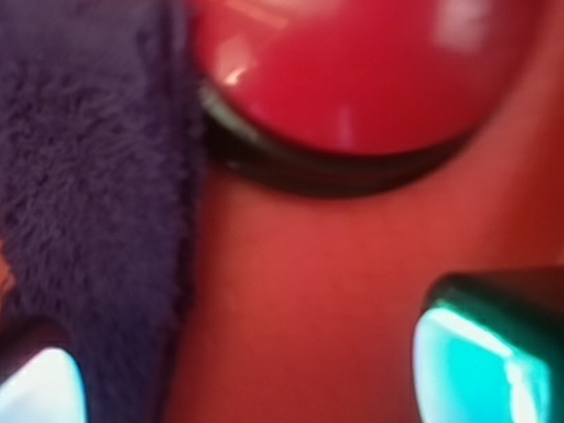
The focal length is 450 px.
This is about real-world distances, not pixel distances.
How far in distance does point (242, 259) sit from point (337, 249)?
0.073ft

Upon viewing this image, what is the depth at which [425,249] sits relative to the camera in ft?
0.36

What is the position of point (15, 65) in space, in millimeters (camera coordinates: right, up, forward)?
(-51, 28, 80)

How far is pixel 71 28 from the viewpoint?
0.07m

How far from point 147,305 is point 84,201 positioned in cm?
2.3

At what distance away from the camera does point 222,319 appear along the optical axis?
10.7 cm

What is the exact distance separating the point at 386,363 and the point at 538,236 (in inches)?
1.89

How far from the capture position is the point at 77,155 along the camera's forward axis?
81 millimetres

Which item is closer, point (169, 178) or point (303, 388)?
point (169, 178)

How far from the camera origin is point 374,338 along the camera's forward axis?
0.361 ft

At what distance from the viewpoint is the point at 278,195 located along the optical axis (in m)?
0.11

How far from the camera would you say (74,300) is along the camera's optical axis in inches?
3.44

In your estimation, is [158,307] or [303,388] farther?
[303,388]

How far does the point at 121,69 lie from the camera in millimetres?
73

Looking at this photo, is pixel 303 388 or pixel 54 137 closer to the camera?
pixel 54 137

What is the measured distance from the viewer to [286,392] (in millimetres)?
109

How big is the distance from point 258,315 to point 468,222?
0.06 meters

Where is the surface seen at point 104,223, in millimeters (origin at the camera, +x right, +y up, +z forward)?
(-33, -2, 83)

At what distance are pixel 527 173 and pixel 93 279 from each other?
0.10 m

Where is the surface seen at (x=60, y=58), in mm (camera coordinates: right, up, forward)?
(-40, 27, 77)

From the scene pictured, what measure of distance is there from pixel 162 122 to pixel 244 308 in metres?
0.05
